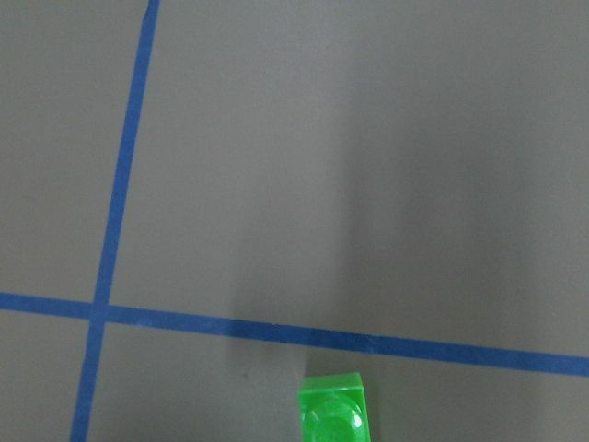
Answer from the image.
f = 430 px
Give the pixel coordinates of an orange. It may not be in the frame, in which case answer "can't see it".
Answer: can't see it
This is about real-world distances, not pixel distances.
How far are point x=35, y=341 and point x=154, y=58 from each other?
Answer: 19.2 cm
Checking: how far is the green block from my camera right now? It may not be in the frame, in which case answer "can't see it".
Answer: 18.1 cm
